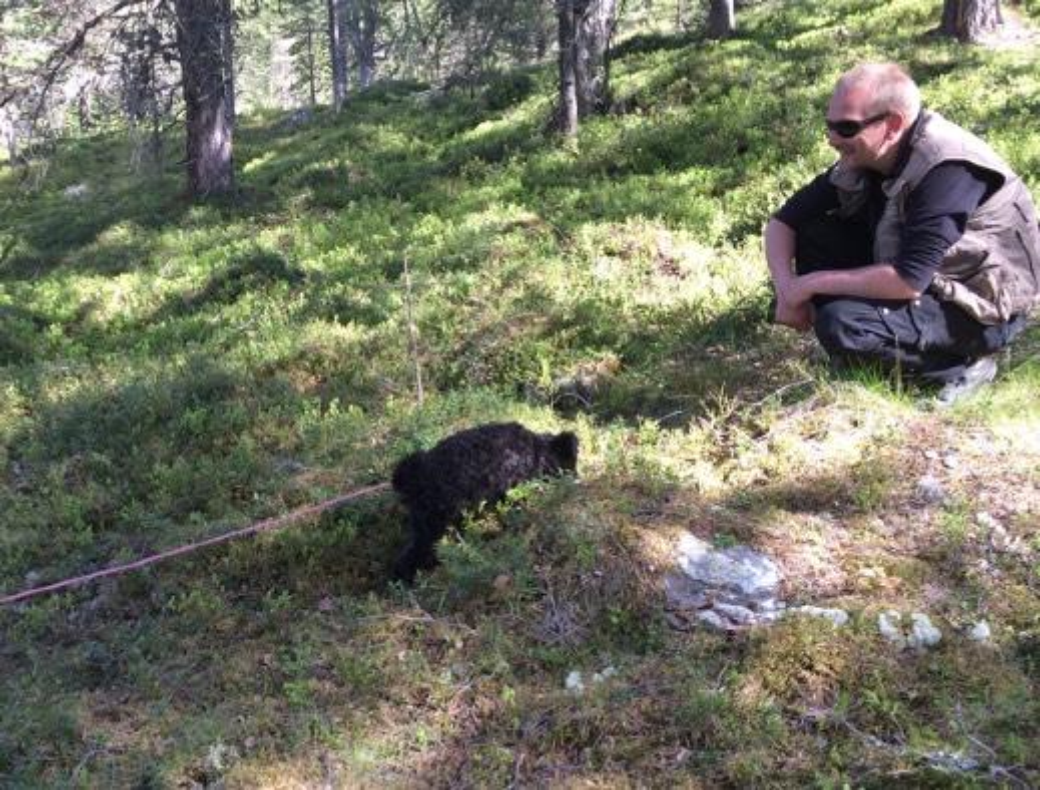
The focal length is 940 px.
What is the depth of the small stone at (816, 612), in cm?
347.1
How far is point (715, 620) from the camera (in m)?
3.619
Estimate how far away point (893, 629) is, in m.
3.386
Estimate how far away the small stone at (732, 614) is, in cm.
362.0
